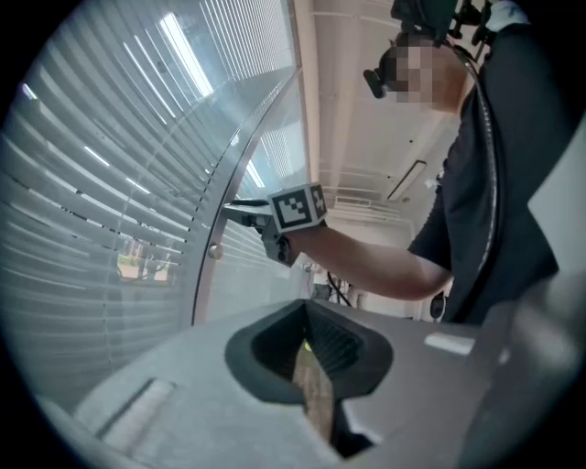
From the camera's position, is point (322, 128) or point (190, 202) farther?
point (322, 128)

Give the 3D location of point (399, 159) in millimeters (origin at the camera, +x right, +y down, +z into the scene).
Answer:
(2359, -1659, 2500)

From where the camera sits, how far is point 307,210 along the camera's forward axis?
197 millimetres

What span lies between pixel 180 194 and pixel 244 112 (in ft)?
1.063

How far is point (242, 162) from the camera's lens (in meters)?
0.362

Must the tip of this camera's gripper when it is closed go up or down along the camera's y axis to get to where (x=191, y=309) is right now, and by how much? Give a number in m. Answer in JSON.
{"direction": "down", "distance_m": 0.115}

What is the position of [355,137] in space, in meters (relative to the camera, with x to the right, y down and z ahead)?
(1.231, -1.958, 2.398)

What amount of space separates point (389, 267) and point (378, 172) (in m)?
3.727

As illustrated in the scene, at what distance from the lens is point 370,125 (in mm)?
2066

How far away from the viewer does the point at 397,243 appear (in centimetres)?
345.7

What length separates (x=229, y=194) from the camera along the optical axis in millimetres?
327

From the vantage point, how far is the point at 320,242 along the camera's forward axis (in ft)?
0.788

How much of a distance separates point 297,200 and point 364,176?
3.819 m

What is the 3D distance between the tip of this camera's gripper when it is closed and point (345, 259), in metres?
0.147

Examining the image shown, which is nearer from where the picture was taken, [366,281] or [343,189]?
[366,281]

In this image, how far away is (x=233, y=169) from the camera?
1.118 ft

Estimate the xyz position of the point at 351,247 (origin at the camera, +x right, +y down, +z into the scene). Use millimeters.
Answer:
(98, 27, 234)

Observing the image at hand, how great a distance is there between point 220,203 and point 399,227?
4.639 metres

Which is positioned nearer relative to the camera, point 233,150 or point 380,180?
point 233,150

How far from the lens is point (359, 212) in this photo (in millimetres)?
3691

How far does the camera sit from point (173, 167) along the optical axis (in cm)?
18.2

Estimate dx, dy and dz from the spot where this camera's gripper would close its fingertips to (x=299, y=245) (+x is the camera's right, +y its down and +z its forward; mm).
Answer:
(-1, -28, 147)

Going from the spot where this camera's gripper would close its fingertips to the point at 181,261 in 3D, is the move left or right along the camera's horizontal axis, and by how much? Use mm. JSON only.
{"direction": "left", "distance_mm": 233}

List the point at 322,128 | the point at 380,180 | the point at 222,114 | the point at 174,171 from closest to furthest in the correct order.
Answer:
the point at 174,171 < the point at 222,114 < the point at 322,128 < the point at 380,180

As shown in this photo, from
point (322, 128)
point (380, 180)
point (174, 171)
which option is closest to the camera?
point (174, 171)

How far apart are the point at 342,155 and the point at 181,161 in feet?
11.182

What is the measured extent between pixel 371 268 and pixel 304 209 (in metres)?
0.160
